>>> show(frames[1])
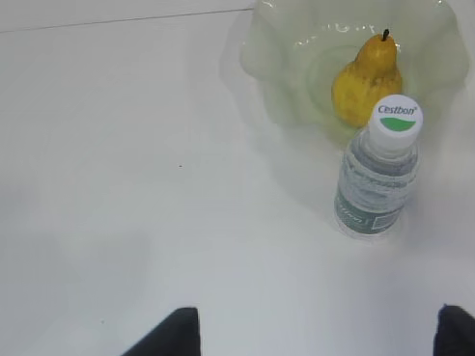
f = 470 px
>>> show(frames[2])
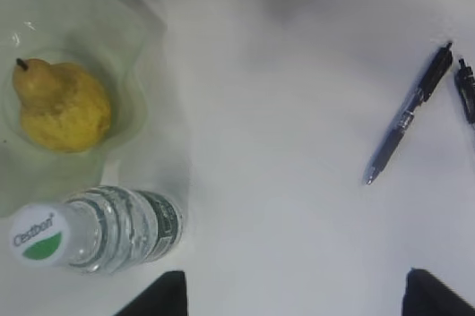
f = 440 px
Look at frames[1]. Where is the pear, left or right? right
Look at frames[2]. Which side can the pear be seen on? left
